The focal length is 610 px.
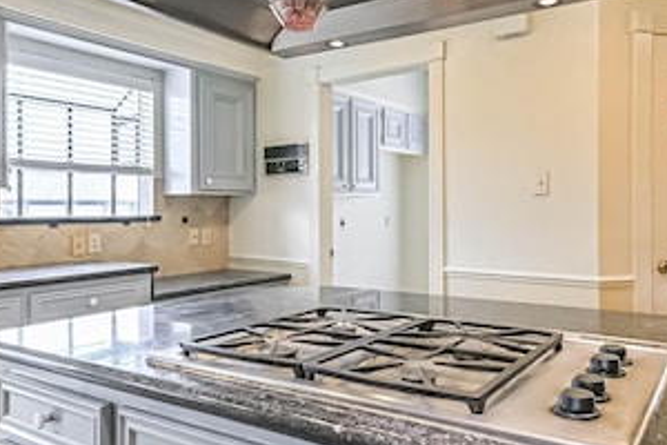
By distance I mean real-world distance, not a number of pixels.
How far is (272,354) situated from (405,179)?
14.8ft

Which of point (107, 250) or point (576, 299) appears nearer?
point (576, 299)

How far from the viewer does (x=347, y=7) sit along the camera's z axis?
1.55 metres

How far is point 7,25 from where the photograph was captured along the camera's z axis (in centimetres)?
296

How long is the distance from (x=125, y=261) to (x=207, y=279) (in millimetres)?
479

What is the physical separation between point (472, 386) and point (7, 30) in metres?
2.94

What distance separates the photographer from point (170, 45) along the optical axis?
3.55 meters

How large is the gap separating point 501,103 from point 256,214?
72.5 inches

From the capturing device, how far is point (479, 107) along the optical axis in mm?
3175

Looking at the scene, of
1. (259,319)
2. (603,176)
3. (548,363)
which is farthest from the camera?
(603,176)

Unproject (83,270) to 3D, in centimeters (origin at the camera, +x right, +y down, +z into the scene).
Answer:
(-118, 22, 301)

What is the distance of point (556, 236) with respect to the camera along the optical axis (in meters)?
2.94

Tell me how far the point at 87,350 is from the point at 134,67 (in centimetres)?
272

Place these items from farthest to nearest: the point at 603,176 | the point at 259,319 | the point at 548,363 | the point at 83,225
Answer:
the point at 83,225
the point at 603,176
the point at 259,319
the point at 548,363

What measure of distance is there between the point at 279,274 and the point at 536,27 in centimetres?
207

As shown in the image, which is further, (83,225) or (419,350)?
(83,225)

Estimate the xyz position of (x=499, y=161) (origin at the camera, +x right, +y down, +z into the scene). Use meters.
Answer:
(0.87, -0.32, 3.10)

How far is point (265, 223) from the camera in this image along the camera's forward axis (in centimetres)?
411

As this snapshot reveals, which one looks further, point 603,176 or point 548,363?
point 603,176

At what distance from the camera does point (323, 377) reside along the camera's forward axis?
106cm

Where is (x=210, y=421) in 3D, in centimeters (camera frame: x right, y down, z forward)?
(-21, 34, 109)

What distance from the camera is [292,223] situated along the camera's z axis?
3.97 meters

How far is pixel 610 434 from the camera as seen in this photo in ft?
2.54
